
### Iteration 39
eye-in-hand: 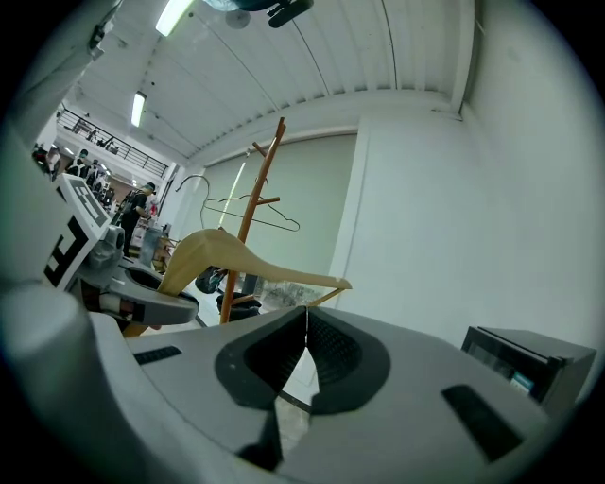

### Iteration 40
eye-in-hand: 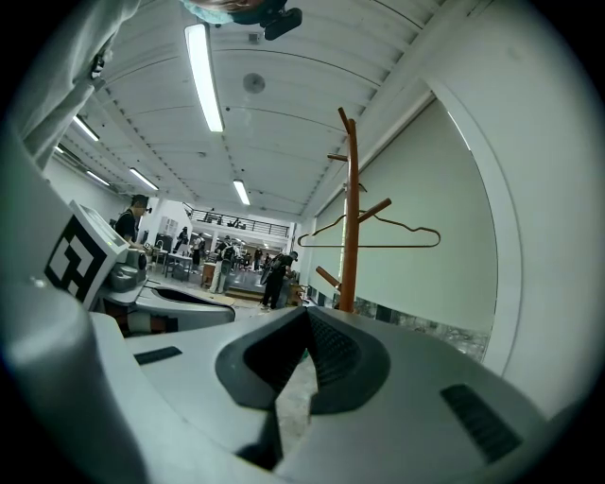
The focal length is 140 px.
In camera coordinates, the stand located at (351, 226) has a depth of 342mm.
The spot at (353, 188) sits 364mm from the camera.
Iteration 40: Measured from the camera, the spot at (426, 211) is 790mm away.
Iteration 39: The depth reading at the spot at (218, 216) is 1964mm.
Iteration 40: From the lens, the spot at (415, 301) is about 758mm away.
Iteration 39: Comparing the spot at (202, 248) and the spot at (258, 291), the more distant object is the spot at (258, 291).
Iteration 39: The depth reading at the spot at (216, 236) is 156mm.
